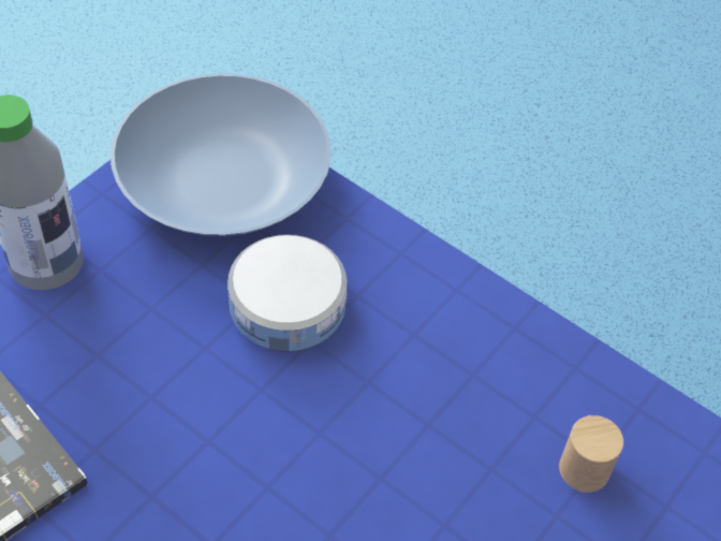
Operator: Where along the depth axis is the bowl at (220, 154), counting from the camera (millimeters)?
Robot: 957
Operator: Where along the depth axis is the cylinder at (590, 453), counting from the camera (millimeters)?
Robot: 762
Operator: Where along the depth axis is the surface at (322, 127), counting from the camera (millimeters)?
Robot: 937
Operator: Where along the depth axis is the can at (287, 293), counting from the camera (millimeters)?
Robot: 838
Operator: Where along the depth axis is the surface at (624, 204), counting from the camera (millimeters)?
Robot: 1988
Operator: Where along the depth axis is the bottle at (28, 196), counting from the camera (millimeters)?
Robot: 793
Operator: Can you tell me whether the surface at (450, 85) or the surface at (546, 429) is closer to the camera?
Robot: surface at (546, 429)
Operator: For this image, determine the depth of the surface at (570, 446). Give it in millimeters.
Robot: 772
